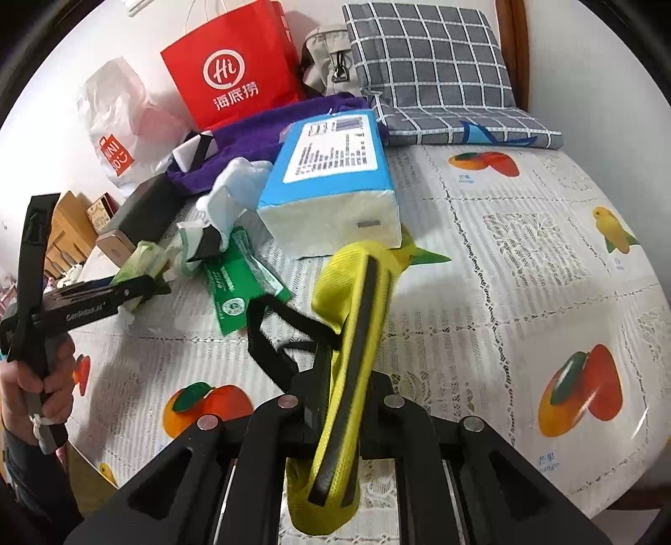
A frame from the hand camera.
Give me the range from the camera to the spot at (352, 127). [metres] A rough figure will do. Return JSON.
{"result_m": 0.20}
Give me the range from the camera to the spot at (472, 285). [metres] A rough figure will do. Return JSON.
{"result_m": 0.15}
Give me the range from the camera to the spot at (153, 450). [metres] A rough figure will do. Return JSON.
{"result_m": 0.12}
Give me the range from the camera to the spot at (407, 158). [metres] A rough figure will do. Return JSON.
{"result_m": 0.25}
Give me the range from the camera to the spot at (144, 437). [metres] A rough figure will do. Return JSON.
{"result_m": 0.13}
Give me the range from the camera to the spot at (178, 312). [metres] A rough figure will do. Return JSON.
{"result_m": 0.20}
